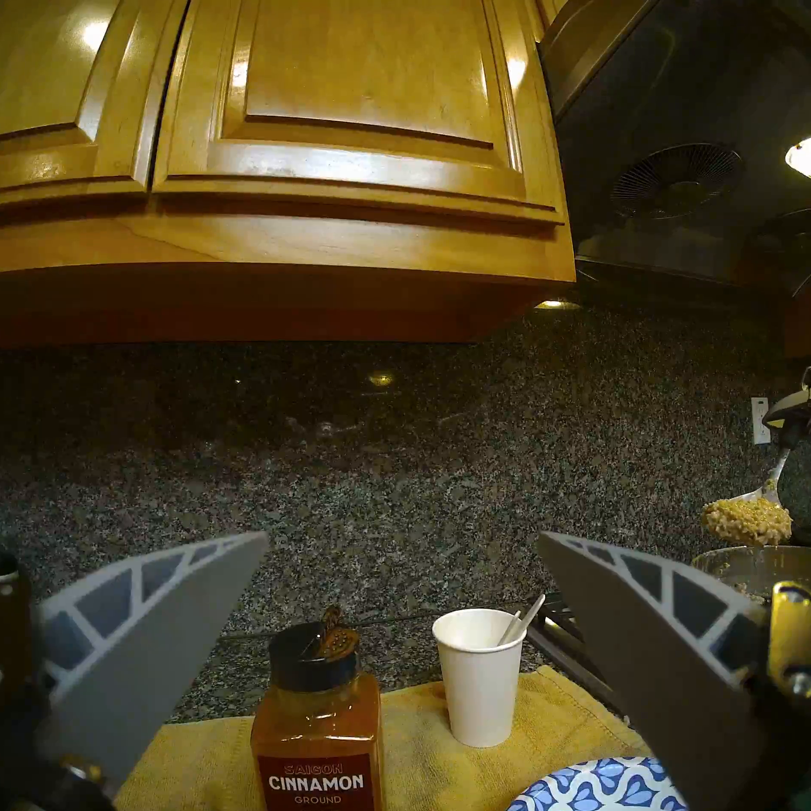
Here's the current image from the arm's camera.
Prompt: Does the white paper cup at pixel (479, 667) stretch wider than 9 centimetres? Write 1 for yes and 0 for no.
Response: 0

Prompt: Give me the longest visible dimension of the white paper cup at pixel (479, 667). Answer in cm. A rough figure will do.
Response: 13 centimetres

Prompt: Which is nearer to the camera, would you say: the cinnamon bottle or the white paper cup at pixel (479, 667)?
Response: the cinnamon bottle

